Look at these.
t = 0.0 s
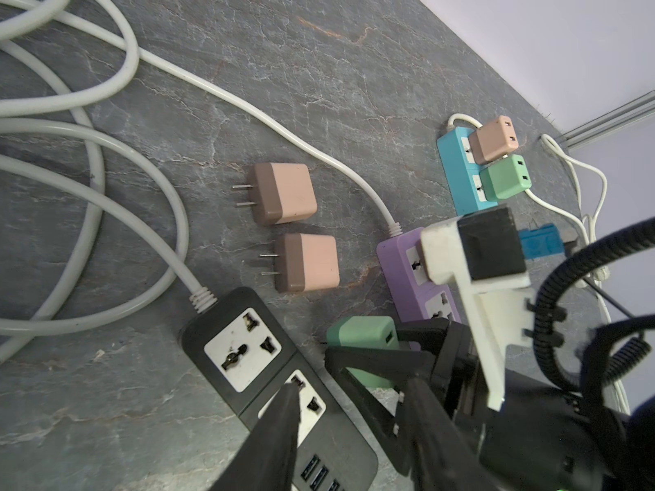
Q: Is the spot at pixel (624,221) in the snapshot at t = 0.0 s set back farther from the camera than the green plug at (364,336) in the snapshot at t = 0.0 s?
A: Yes
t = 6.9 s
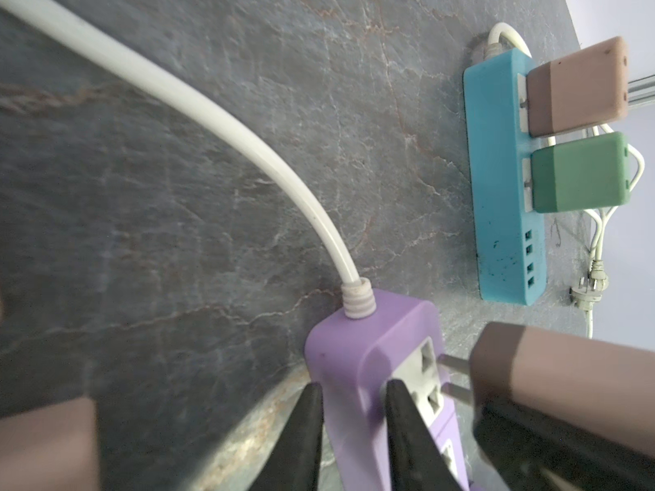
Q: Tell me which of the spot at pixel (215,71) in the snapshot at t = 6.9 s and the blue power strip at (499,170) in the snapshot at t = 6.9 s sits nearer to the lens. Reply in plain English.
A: The spot at pixel (215,71) in the snapshot at t = 6.9 s is nearer.
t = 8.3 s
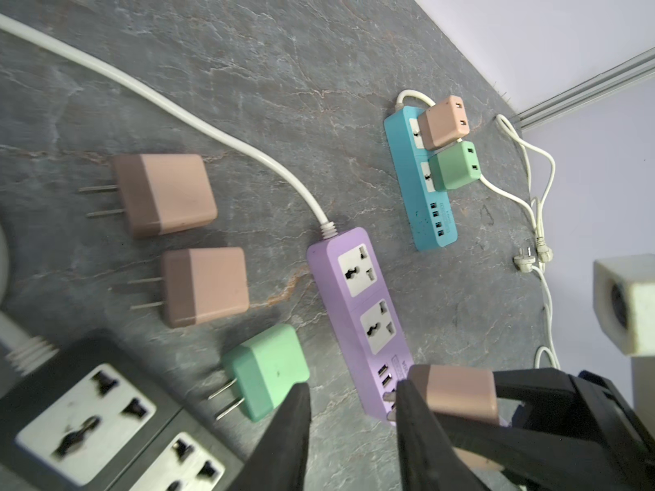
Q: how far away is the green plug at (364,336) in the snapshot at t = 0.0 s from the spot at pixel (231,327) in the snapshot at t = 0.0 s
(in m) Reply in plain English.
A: My estimate is 0.087 m.
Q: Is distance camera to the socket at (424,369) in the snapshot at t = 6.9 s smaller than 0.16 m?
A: Yes
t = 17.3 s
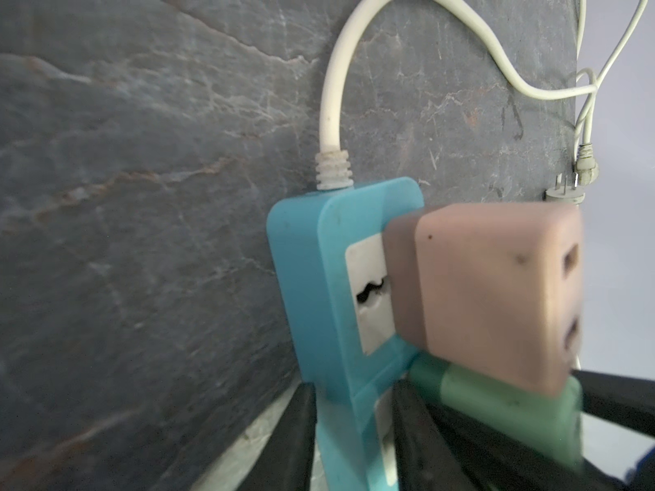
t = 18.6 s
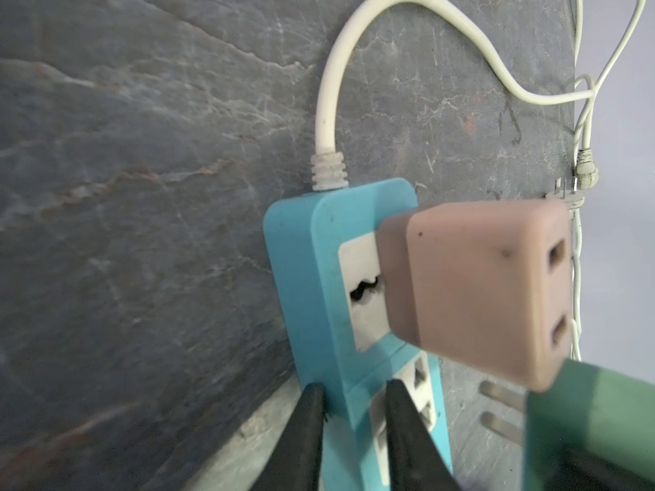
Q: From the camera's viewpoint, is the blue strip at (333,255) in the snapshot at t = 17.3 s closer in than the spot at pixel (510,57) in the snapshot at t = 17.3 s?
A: Yes
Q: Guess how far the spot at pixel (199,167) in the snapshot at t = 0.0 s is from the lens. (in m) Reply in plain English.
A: Approximately 0.215 m.
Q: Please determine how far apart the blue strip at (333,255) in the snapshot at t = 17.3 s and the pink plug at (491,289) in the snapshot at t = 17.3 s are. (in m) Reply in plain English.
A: They're about 0.040 m apart.
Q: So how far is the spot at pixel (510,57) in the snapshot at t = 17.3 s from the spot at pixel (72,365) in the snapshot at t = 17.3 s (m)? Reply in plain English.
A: The distance is about 0.304 m.
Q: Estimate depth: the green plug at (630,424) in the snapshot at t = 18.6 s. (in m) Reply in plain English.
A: About 0.056 m from the camera.
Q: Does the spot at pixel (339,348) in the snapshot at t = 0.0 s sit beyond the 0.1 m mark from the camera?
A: Yes
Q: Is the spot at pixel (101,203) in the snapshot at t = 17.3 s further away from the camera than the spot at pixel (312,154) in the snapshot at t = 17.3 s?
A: No
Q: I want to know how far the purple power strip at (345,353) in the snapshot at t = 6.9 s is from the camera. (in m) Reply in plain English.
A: 0.095 m or so.
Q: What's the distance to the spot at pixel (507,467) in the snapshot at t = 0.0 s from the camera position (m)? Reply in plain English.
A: 0.130 m.
